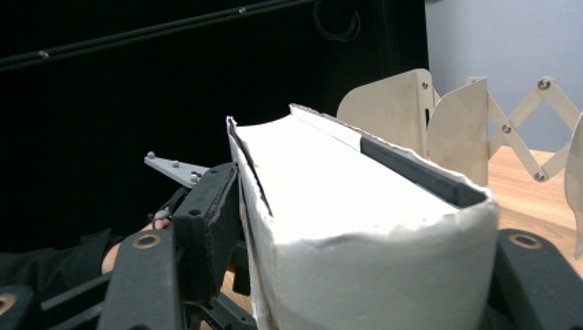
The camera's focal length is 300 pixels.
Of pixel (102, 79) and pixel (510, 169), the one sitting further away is pixel (102, 79).
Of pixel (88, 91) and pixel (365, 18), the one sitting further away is pixel (365, 18).
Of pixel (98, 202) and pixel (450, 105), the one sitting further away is pixel (98, 202).
